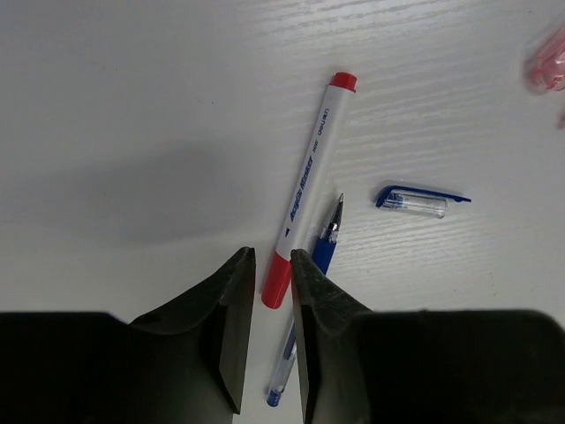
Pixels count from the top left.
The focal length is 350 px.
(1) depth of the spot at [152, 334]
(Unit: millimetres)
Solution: 42
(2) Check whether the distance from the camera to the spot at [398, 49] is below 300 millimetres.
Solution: yes
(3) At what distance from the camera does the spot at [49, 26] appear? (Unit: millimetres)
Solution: 142
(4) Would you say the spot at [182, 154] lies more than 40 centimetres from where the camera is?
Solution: no
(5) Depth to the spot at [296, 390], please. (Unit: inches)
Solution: 8.5
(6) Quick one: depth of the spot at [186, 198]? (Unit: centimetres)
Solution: 16.9
